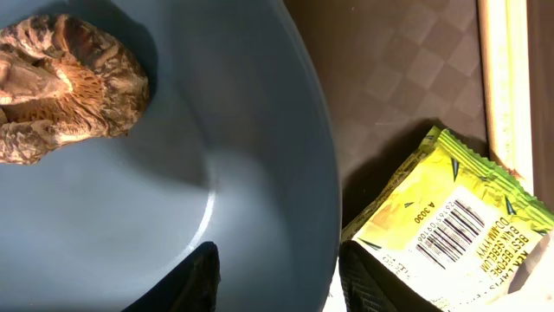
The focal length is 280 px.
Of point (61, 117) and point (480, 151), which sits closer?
point (61, 117)

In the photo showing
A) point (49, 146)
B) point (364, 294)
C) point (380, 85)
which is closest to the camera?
point (364, 294)

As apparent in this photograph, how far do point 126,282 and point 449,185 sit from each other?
0.145 m

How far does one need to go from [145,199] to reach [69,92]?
48 mm

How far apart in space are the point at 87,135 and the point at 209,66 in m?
0.047

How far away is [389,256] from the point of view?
0.346 feet

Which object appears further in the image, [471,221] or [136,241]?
[136,241]

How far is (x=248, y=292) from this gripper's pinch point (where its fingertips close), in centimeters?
2.4

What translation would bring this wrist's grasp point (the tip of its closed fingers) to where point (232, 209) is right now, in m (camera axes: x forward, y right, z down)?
(0.017, -0.018, -0.013)

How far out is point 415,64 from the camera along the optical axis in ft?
0.362

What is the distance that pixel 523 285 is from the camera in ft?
0.380

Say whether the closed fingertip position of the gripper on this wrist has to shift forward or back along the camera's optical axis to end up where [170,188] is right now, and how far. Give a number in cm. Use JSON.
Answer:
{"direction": "forward", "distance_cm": 1.9}

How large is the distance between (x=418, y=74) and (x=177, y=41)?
0.091 metres

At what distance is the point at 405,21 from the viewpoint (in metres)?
0.106

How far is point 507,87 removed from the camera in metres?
0.110

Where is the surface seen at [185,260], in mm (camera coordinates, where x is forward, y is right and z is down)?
(77, -26, 29)

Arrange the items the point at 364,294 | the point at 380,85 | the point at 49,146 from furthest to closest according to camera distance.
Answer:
the point at 380,85, the point at 49,146, the point at 364,294

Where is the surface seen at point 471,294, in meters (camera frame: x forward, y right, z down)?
(0.107, 0.074, 0.053)

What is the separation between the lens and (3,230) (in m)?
0.119

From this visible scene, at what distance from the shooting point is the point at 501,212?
10.3 cm

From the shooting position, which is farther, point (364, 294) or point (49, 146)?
point (49, 146)

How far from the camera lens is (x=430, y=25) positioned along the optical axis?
4.20 inches

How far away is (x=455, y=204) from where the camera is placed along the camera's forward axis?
0.103 metres

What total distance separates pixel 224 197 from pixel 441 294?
0.303 feet

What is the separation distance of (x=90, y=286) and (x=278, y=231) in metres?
0.099

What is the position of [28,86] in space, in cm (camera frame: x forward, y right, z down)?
(8.4, -7.5, -2.1)

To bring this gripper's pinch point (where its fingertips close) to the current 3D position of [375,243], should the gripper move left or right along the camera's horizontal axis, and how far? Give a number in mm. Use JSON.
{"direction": "right", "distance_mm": 37}
